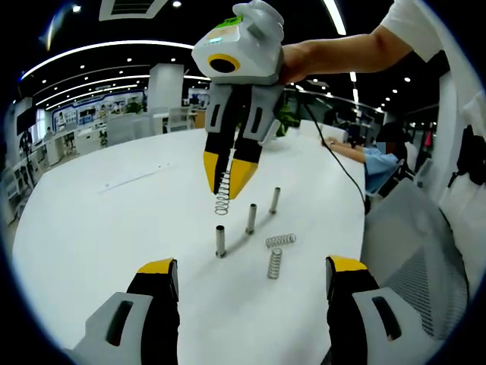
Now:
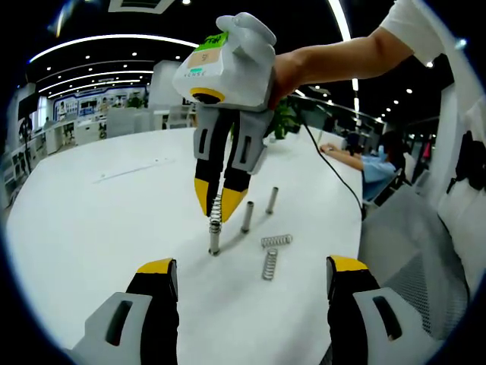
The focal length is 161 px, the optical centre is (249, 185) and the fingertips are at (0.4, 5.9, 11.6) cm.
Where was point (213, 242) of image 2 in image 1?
[219, 244]
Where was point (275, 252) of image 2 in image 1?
[279, 252]
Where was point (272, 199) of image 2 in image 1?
[274, 199]
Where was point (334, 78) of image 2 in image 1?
[337, 70]
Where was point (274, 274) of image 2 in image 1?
[279, 273]
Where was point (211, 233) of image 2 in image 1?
[217, 235]
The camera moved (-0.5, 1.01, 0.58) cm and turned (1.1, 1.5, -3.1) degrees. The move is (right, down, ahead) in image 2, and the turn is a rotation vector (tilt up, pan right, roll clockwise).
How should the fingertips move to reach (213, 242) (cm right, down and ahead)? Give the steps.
Same point in image 1: (219, 244)
Lens distortion: small
With the camera's turn undone = (219, 244) rotated by (-1.1, -1.5, 3.1) degrees = (211, 246)
Parallax in y = 246 - 242 = 4 px, too small to triangulate
Depth by eye ≈ 20.6 cm
Right of the camera ≈ -4.9 cm
Down from the camera ≈ 7.8 cm
Offset = (right, down, depth) - fingertips = (-4.9, 7.8, 20.6) - (0.4, 5.9, 11.6) = (-5.3, 1.9, 9.0) cm
Between the fingers? no
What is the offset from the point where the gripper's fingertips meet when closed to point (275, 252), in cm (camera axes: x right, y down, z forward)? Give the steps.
Same point in image 1: (279, 252)
Lens distortion: small
With the camera's turn undone = (279, 252) rotated by (-1.1, -1.5, 3.1) degrees = (271, 257)
Parallax in y = 257 - 252 = 5 px, too small to triangulate
Depth by eye ≈ 23.4 cm
Right of the camera ≈ 4.1 cm
Down from the camera ≈ 10.6 cm
Offset = (right, down, depth) - fingertips = (4.1, 10.6, 23.4) - (0.4, 5.9, 11.6) = (3.7, 4.7, 11.8) cm
Between the fingers? no
